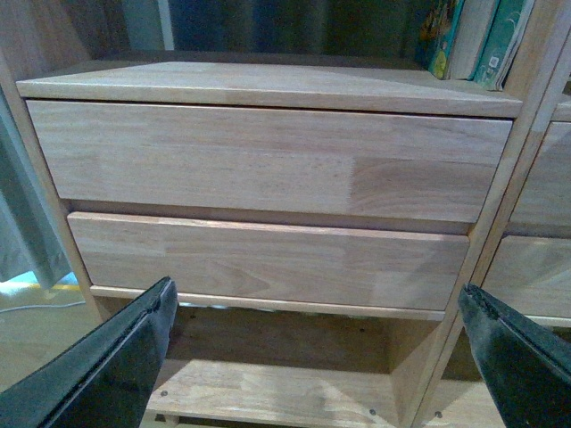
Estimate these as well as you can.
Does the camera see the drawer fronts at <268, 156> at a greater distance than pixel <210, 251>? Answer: No.
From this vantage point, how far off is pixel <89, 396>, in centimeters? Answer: About 6.5 cm.
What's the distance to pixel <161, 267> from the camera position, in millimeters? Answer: About 535 mm.
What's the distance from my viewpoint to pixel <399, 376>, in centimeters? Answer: About 75.9 cm.
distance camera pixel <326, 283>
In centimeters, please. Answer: About 52.0 cm.
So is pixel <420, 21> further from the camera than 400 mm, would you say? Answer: Yes.
